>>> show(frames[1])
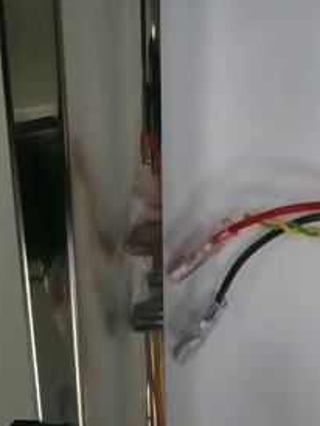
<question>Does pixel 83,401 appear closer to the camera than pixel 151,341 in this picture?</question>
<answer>yes</answer>
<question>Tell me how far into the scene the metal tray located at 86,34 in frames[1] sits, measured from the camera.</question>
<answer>~11.0 centimeters</answer>
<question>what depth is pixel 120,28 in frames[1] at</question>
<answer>~11.9 centimeters</answer>
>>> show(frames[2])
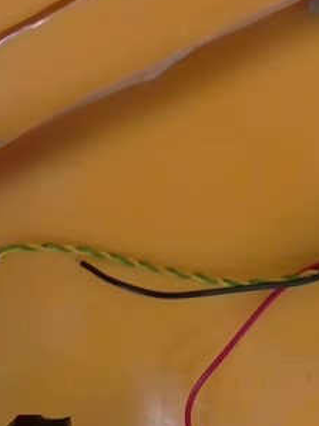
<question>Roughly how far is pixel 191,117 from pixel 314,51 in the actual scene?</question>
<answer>~3.9 centimeters</answer>
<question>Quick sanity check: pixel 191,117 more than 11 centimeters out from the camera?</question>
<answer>yes</answer>
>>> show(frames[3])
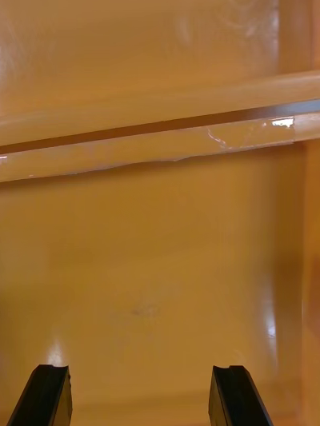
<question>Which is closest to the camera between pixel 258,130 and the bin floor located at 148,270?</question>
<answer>pixel 258,130</answer>
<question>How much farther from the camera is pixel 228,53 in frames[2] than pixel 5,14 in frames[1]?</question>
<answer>4.9 centimeters</answer>
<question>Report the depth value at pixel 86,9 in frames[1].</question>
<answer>~10.8 centimeters</answer>
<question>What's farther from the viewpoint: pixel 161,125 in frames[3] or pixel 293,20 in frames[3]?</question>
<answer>pixel 293,20 in frames[3]</answer>
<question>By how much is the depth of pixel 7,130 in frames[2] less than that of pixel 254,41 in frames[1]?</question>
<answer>2.8 centimeters</answer>
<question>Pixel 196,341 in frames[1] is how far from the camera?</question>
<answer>~16.4 centimeters</answer>
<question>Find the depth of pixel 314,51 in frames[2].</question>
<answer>~15.1 centimeters</answer>
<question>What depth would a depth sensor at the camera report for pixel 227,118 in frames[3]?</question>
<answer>~17.7 centimeters</answer>
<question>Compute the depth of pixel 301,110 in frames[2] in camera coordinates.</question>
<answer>~15.7 centimeters</answer>
